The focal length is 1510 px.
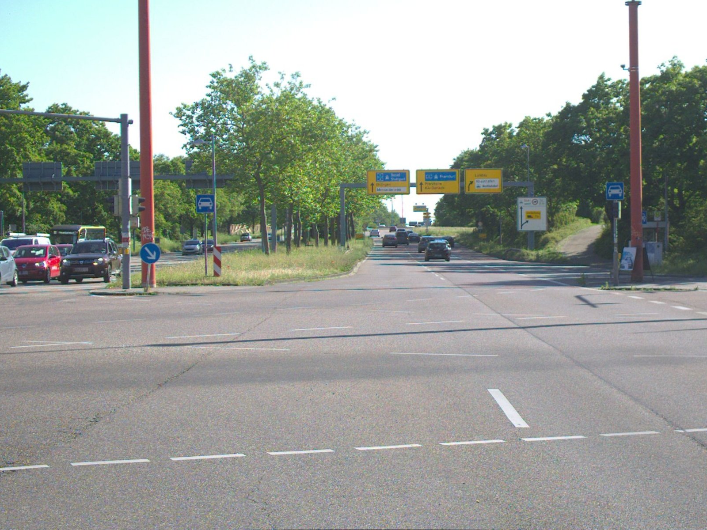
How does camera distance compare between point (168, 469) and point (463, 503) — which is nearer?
point (463, 503)

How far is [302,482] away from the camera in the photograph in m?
9.91

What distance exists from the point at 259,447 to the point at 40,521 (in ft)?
9.98

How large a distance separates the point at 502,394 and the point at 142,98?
34.6 m

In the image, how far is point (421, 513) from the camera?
28.8ft

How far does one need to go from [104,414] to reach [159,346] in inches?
303

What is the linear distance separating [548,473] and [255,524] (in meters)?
2.56

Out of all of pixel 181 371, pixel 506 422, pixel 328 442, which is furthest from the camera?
pixel 181 371

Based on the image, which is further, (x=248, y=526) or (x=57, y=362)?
(x=57, y=362)

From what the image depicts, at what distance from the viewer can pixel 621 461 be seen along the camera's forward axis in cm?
1084

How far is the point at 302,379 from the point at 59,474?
652cm

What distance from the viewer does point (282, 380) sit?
16675 mm

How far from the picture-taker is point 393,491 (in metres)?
9.67

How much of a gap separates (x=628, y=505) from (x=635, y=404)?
5.39m

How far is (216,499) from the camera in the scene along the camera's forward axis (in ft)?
30.6

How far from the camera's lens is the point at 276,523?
334 inches

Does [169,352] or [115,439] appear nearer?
[115,439]

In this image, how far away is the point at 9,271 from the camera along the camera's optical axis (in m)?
50.9

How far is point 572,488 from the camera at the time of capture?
9632mm

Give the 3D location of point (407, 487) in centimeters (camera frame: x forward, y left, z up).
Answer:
(969, -34, -141)

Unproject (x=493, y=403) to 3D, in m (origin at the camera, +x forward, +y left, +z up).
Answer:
(14.43, -1.34, -1.31)

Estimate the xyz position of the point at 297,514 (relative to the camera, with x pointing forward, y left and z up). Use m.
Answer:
(8.80, 0.33, -1.44)

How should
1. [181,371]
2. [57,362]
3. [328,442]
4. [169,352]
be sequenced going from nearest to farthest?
[328,442], [181,371], [57,362], [169,352]
